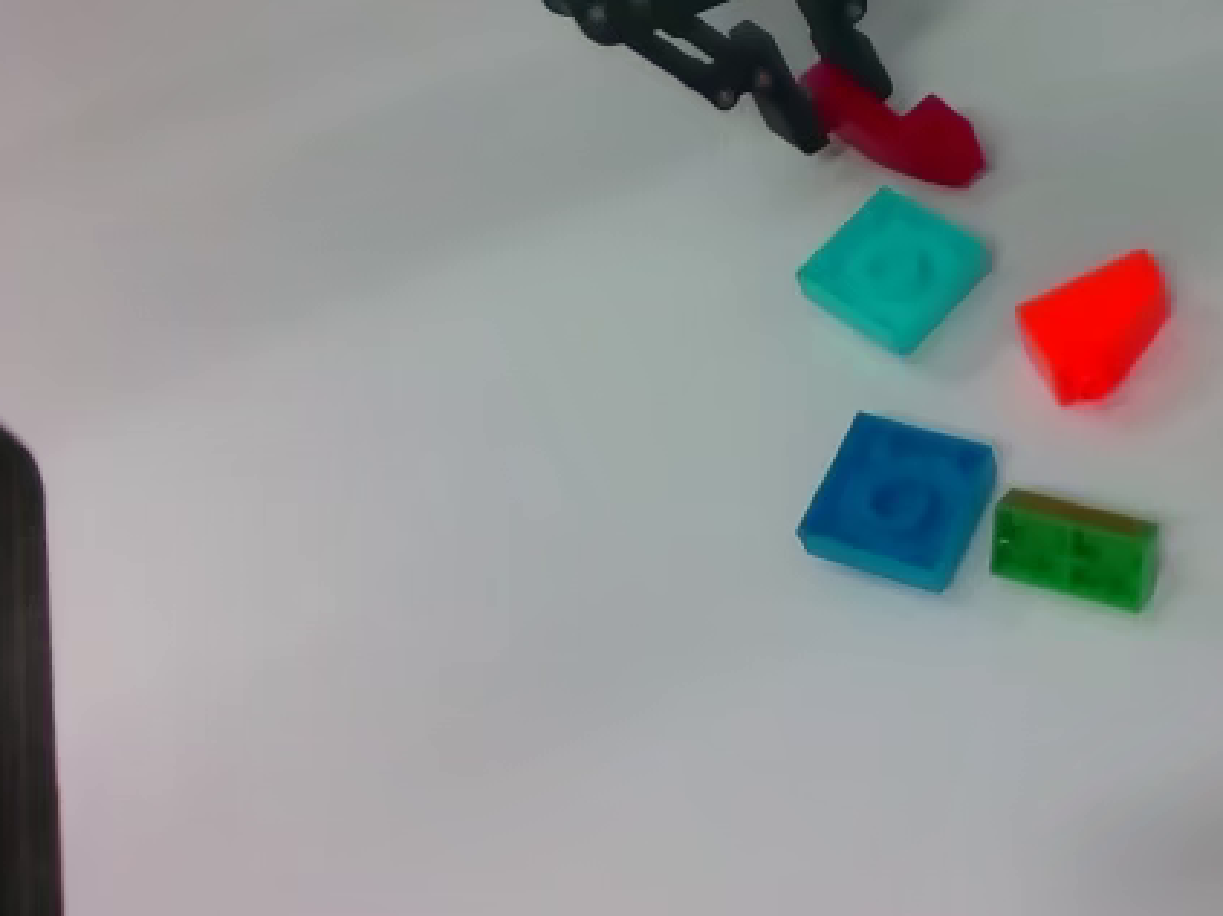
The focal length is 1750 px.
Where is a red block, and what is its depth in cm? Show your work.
Pixel: (1088, 330)
Edge pixels: (1036, 362), (1167, 301)
Size in the image = sqrt((1167 - 1036)^2 + (362 - 301)^2) = 145 px
Real size: about 3.2 cm
Depth = focal length * real size / size in the image = 1750 * 3.2 / 145 = 38.6 cm
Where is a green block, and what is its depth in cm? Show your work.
Pixel: (1056, 544)
Edge pixels: (994, 530), (1156, 569)
Size in the image = sqrt((1156 - 994)^2 + (569 - 530)^2) = 167 px
Real size: about 3.3 cm
Depth = focal length * real size / size in the image = 1750 * 3.3 / 167 = 34.6 cm
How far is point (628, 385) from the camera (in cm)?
40.6
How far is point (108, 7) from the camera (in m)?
0.546
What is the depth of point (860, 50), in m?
0.419
